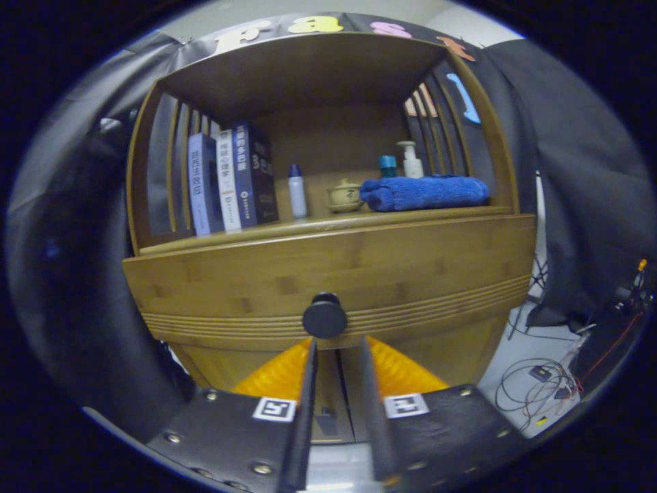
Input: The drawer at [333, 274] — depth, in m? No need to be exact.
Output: 0.22 m.
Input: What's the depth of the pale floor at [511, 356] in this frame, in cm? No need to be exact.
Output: 60 cm.
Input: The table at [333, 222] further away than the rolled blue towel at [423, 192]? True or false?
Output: False.
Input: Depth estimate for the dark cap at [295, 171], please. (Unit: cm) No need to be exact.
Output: 46 cm.
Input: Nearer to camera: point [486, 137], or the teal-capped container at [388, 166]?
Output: Point [486, 137].
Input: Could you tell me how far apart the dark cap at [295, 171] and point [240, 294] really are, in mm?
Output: 342 mm.
